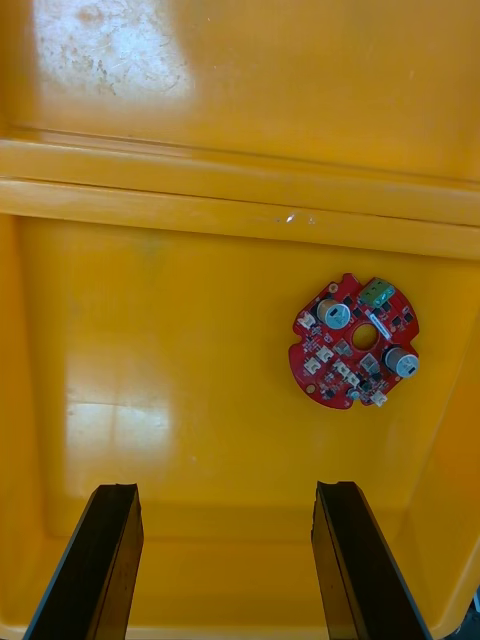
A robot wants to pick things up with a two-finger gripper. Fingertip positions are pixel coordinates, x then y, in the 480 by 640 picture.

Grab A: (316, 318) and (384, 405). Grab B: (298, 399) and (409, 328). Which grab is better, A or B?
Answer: B

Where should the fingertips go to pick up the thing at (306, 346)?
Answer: [[293, 389], [413, 327]]

